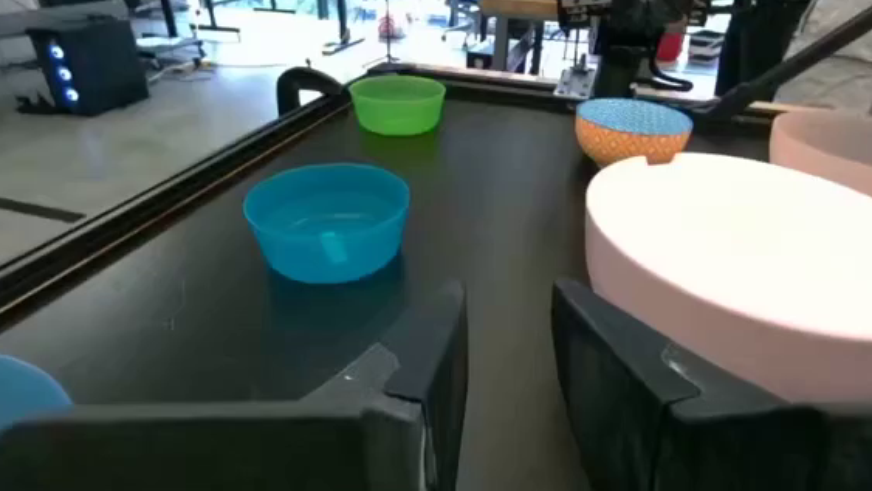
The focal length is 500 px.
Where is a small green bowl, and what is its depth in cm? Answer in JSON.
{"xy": [394, 104], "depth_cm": 56.9}
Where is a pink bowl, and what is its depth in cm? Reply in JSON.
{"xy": [759, 260], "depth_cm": 32.2}
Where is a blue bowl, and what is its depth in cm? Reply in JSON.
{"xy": [326, 211], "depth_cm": 41.3}
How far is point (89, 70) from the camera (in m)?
2.548
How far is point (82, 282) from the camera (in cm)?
32.9
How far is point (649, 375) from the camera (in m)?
0.065
